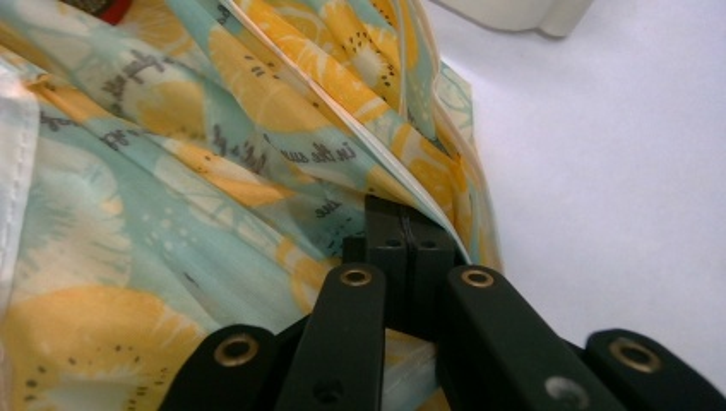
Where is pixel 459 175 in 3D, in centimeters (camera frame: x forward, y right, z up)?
(9.8, 2.6, 0.8)

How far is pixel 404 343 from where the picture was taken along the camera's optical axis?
82 mm

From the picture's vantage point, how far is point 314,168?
0.320ft

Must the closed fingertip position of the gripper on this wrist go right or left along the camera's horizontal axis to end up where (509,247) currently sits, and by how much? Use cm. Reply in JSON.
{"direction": "right", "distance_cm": 3.7}

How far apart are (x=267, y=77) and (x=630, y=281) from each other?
4.88 inches

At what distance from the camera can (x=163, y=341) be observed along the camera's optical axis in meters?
0.085

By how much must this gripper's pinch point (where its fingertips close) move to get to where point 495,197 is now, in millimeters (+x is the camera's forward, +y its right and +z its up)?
(9, 35, 11)

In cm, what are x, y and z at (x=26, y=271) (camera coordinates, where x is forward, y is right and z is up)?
(8.9, -8.0, -1.6)

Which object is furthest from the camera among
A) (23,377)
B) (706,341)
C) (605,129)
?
(605,129)

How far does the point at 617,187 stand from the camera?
125 mm

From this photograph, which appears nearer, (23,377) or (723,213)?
(23,377)

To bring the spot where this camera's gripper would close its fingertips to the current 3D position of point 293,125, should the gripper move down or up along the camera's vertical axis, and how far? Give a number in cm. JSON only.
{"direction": "up", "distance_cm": 3.0}

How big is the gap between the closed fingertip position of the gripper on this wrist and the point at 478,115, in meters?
0.056

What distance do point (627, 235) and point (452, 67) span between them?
83 mm

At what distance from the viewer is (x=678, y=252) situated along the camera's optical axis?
118 millimetres

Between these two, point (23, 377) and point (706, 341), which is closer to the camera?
point (23, 377)

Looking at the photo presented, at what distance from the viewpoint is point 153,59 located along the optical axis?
11.2 cm

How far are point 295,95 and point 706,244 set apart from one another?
0.138 metres

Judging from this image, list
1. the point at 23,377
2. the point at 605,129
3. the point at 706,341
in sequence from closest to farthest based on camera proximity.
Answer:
the point at 23,377 → the point at 706,341 → the point at 605,129

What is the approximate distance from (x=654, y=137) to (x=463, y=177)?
90 millimetres

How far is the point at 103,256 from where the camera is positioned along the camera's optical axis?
92mm

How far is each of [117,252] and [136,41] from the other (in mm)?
68

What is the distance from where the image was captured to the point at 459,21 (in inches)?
5.89

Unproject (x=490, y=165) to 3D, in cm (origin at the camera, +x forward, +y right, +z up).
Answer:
(12.5, 4.4, 1.4)

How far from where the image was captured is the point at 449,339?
0.073m

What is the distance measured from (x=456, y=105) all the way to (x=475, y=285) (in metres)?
0.075

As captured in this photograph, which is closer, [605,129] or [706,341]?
[706,341]
